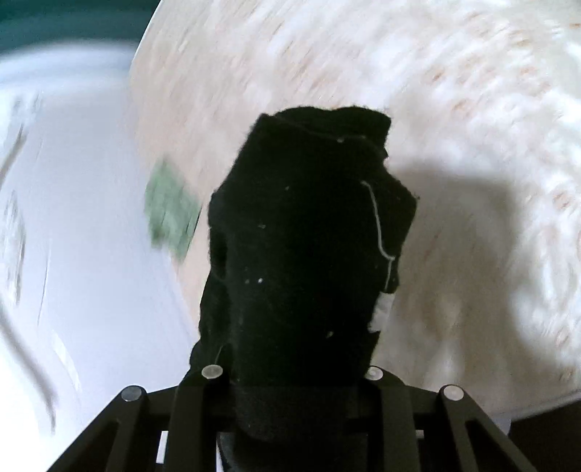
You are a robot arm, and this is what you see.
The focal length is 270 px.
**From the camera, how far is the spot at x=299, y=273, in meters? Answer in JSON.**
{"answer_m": 0.054}

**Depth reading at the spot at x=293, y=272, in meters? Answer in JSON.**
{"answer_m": 0.054}

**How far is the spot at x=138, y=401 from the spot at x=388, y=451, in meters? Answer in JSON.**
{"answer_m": 0.060}

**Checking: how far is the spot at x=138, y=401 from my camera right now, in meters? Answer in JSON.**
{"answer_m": 0.052}

